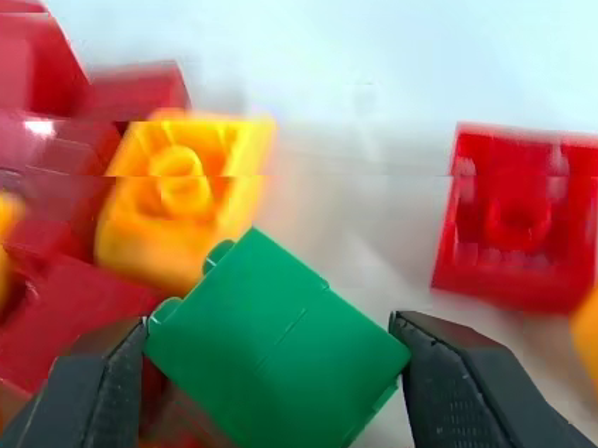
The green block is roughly 3.9cm across.
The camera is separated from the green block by 9.7cm.
